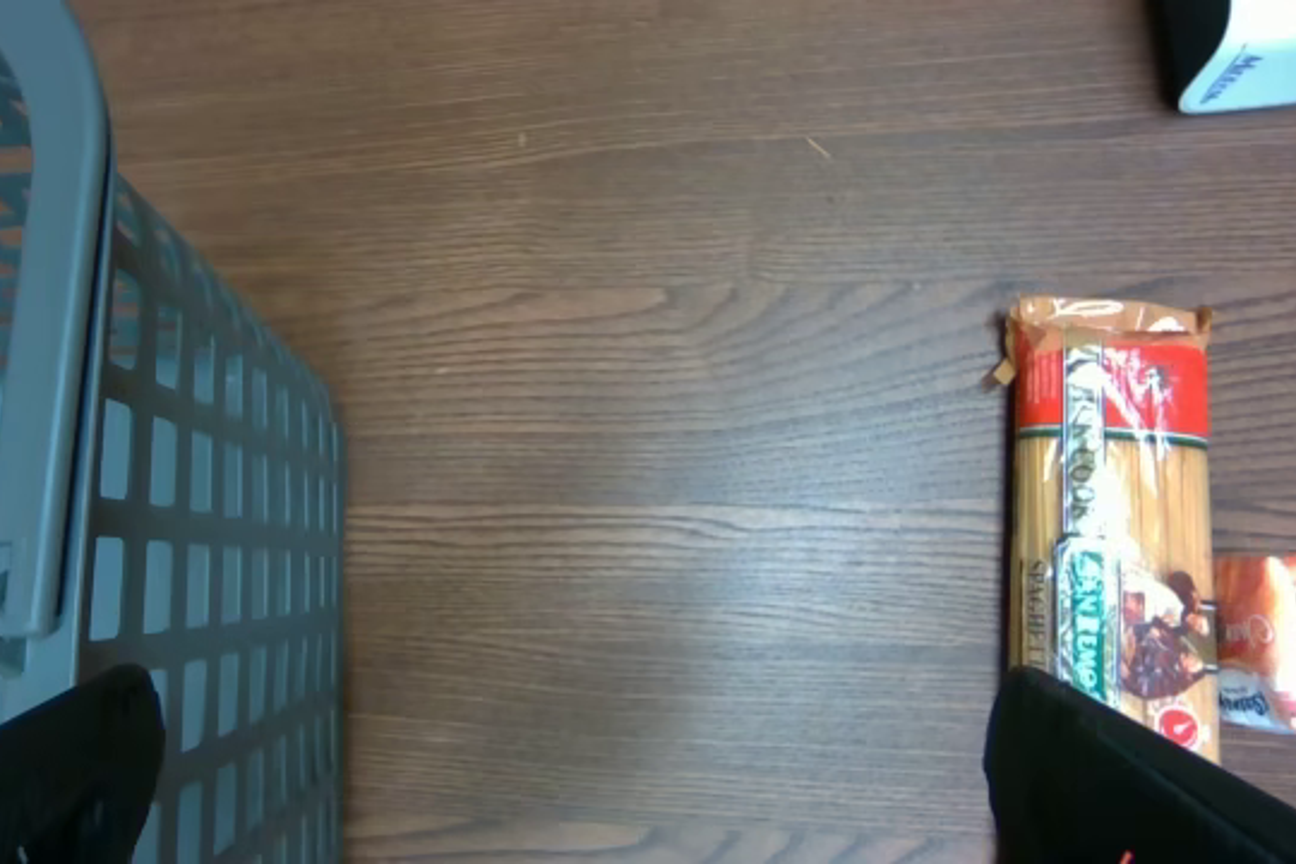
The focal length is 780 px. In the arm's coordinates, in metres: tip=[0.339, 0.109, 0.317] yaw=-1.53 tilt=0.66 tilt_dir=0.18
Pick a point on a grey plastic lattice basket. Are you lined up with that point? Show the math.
Grey plastic lattice basket: at (66, 433)
Where the gripper would land, going straight down: (626, 621)
Error right in the picture ≈ -0.106 m
Error up in the picture ≈ 0.044 m
Picture right, in the arm's axes = (cos(yaw), sin(yaw)) = (cos(-1.53), sin(-1.53)) = (0.041, -0.999)
Picture up, in the arm's axes = (-sin(yaw), cos(yaw)) = (0.999, 0.041)
Move = error right × picture right + error up × picture up = -0.106 × (0.041, -0.999) + 0.044 × (0.999, 0.041) = (0.040, 0.108) m
Goal = tip + move = (0.339, 0.109) + (0.040, 0.108) = (0.379, 0.217) m
Length of the move = √(0.040² + 0.108²) = 0.115 m
Lined up (within 0.02 m)? 0.115 ≥ 0.02, so no
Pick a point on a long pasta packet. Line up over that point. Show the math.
Long pasta packet: at (1112, 603)
Where the gripper would land, going straight down: (626, 621)
Error right in the picture ≈ 0.225 m
Error up in the picture ≈ 0.012 m
Picture right, in the arm's axes = (cos(yaw), sin(yaw)) = (cos(-1.53), sin(-1.53)) = (0.041, -0.999)
Picture up, in the arm's axes = (-sin(yaw), cos(yaw)) = (0.999, 0.041)
Move = error right × picture right + error up × picture up = 0.225 × (0.041, -0.999) + 0.012 × (0.999, 0.041) = (0.021, -0.224) m
Goal = tip + move = (0.339, 0.109) + (0.021, -0.224) = (0.360, -0.115) m
Length of the move = √(0.021² + (-0.224)²) = 0.225 m
Lined up already (within 0.02 m)? 0.225 ≥ 0.02, so no
